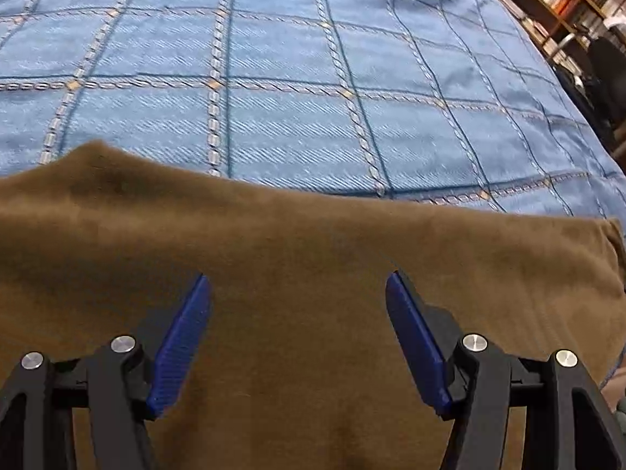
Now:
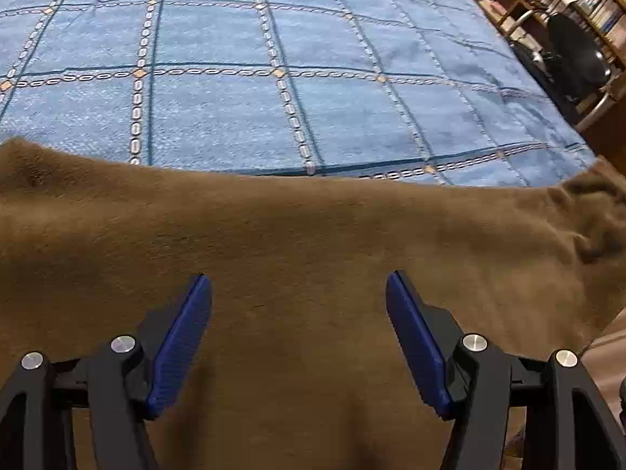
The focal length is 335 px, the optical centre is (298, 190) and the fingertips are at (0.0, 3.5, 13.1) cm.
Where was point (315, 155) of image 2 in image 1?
[383, 177]
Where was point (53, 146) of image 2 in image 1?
[130, 151]
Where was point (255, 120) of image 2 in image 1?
[328, 139]
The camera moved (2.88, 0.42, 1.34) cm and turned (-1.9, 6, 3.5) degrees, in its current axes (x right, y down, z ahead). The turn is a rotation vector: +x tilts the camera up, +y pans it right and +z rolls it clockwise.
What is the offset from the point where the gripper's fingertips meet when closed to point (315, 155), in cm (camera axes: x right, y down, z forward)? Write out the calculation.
Match in image 1: (383, 177)
Lens distortion: too large to triangulate
Estimated depth ≈ 27.6 cm
Right of the camera = (x - centre x) × depth / focal length = (315 - 298) × 27.6 / 335 = 1.4 cm
Down from the camera = (y - centre y) × depth / focal length = (155 - 190) × 27.6 / 335 = -2.9 cm
From the fingertips = (right, down, depth) - fingertips = (1.4, -2.9, 27.6) - (0.0, 3.5, 13.1) = (1.4, -6.4, 14.5) cm
Would the fingertips close on that exact spot? no
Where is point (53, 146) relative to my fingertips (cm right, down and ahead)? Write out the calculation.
Match in image 1: (130, 151)
Lens distortion: too large to triangulate
Estimated depth ≈ 19.5 cm
Right of the camera ≈ -17.9 cm
Down from the camera ≈ -3.2 cm
From the fingertips = (right, down, depth) - fingertips = (-17.9, -3.2, 19.5) - (0.0, 3.5, 13.1) = (-17.9, -6.7, 6.4) cm
Would the fingertips close on that exact spot? no
